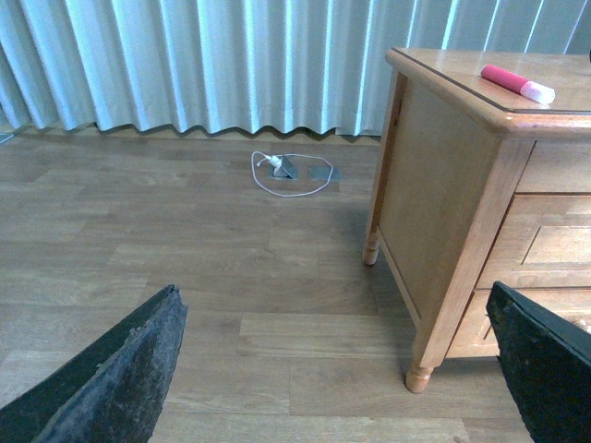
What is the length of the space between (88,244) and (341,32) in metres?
1.254

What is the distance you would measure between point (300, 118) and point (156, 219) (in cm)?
90.2

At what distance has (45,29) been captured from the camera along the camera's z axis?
143.1cm

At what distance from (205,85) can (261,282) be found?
1.033m

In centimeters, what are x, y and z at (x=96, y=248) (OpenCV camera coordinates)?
(-54.5, 6.2, 100.5)

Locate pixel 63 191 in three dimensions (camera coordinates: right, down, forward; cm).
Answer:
(-80.8, -12.1, 127.3)

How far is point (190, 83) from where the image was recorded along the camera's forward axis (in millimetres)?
1598

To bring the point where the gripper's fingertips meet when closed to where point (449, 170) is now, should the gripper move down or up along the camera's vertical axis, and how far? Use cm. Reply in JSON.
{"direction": "up", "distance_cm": 9.7}

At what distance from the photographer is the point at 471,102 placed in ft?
1.330

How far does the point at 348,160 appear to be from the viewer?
1624 millimetres

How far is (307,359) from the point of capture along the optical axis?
72.5 cm

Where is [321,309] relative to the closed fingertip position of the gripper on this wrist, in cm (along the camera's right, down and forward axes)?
(5.2, 16.9, 73.8)

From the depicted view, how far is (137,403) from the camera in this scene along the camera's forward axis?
0.258 feet

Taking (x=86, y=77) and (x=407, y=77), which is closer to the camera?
(x=407, y=77)

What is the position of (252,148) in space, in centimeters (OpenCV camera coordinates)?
(-19.1, -35.2, 166.1)

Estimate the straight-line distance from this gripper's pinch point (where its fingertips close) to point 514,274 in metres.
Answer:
0.492

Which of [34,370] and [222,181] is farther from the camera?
[222,181]

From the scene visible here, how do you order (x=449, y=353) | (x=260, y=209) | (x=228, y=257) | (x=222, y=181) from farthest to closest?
(x=222, y=181), (x=260, y=209), (x=228, y=257), (x=449, y=353)

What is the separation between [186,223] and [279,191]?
0.357 metres

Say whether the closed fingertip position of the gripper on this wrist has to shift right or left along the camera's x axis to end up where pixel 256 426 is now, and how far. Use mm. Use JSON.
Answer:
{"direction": "left", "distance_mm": 74}

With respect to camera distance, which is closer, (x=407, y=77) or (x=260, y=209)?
(x=407, y=77)

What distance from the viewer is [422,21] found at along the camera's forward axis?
4.905 ft

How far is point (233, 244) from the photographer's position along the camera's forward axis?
3.415 ft

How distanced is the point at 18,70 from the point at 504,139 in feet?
6.091

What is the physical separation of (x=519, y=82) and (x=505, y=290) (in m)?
0.417

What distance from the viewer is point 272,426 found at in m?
0.611

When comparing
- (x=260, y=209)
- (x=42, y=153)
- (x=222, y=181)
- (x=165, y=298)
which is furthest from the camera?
(x=42, y=153)
